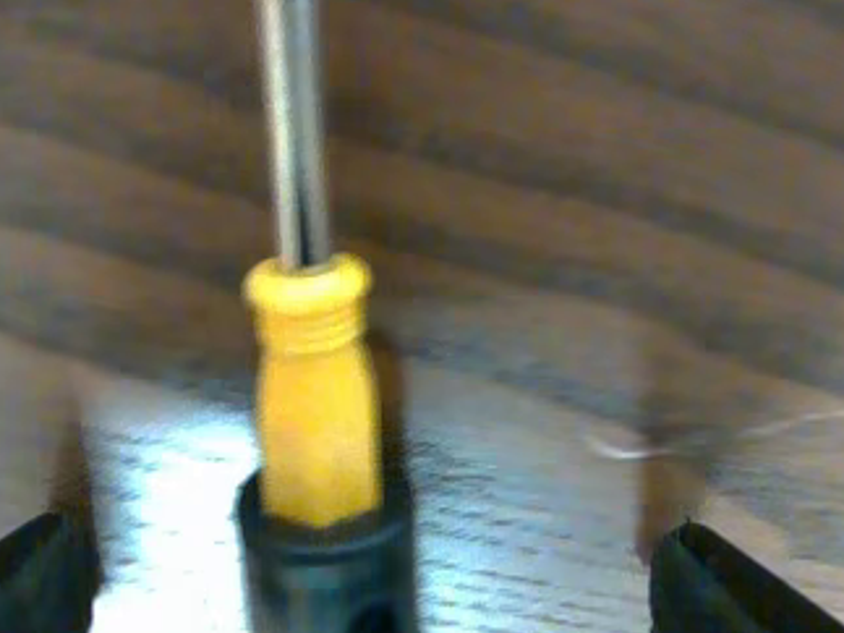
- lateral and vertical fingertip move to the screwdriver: 0.4cm to the left / 1.7cm up.
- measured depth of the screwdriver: 8.0cm.
